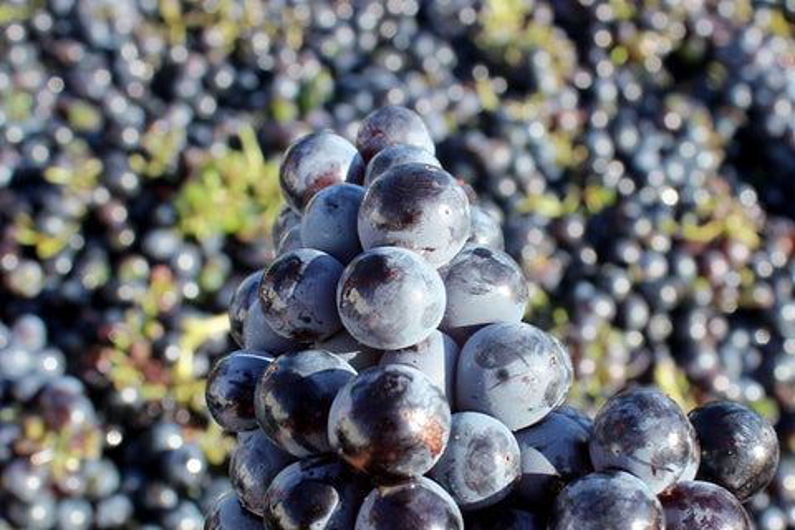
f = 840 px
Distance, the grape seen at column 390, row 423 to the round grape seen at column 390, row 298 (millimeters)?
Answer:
about 16 mm
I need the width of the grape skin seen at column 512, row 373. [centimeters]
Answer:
about 1.6 cm
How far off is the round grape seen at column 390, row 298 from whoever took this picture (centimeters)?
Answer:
about 10.7 cm
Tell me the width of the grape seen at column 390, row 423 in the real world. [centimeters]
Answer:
about 1.5 cm
